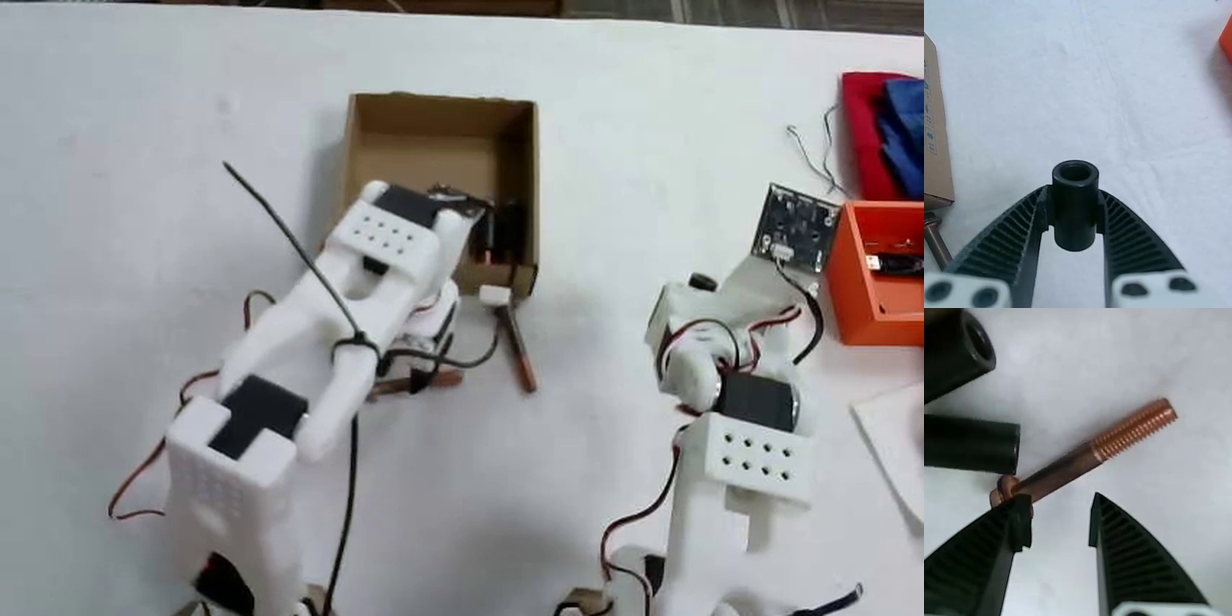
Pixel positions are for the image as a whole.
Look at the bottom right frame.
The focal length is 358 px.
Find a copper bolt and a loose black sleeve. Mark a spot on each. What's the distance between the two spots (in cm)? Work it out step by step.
Copper bolt: at (1089, 454), depth ≈ 13.5 cm
Loose black sleeve: at (966, 445), depth ≈ 12.2 cm
Difference in the image plane ≈ 4.4 cm
Depth difference = 13.5 − 12.2 = 1.3 cm
Straight-line distance = √(difference in the image plane² + depth difference²) = √(4.4² + 1.3²) = 4.6 cm
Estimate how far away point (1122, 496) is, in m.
0.159
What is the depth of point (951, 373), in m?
0.105
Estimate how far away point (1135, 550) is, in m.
0.101
